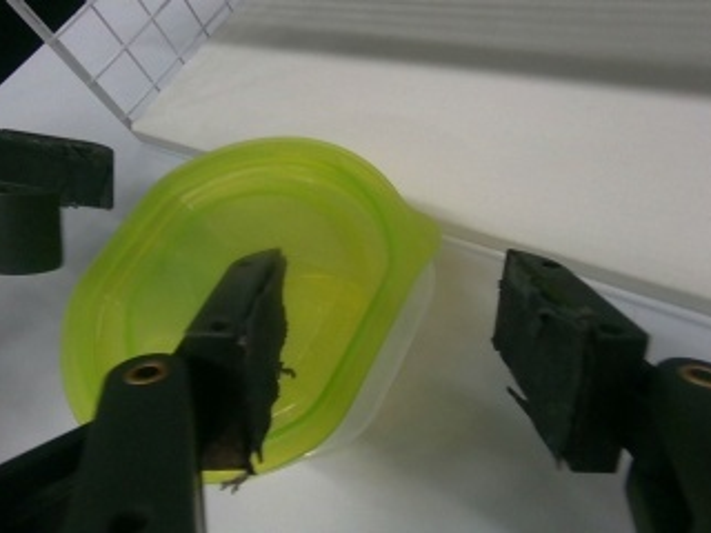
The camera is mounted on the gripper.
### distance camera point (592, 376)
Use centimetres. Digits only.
7.4

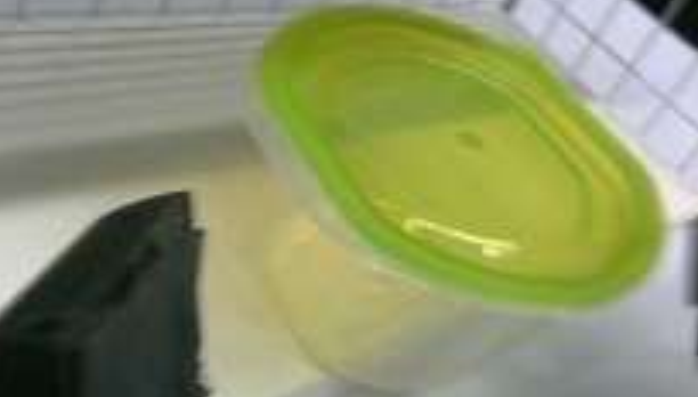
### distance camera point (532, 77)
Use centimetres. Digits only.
21.9

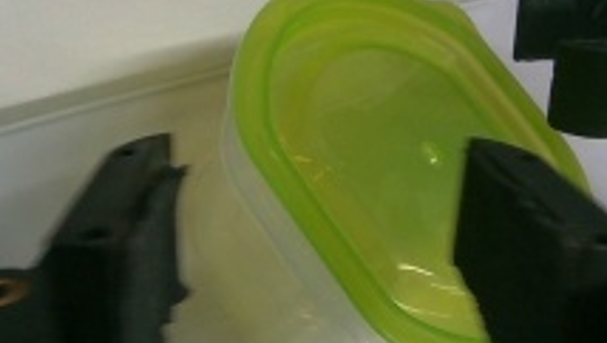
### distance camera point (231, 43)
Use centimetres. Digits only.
20.2

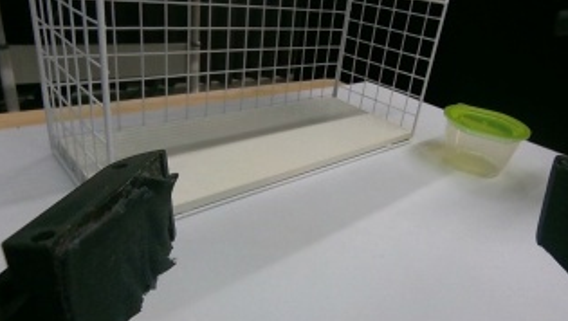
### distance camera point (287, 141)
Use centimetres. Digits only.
45.6

